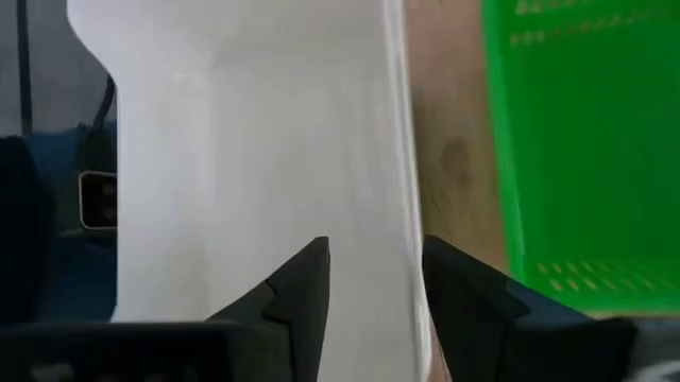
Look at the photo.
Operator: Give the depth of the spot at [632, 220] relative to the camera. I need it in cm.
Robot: 18.9
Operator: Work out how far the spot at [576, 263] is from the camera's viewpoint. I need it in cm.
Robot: 19.4
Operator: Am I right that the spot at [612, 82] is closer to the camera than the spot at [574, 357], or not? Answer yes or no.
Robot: no
